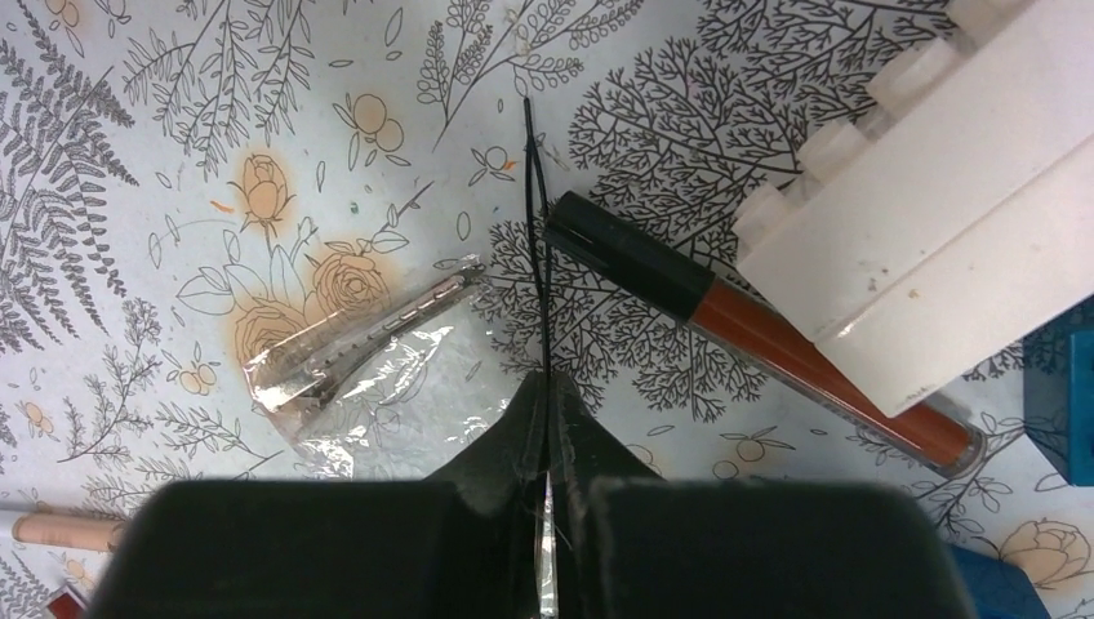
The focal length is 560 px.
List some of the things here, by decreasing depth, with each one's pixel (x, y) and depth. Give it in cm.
lip gloss tube: [36, 528], 25.6 cm
clear plastic wrapper: [397, 393], 17.2 cm
lip gloss tube: [645, 267], 12.3 cm
white plastic box: [932, 234], 8.6 cm

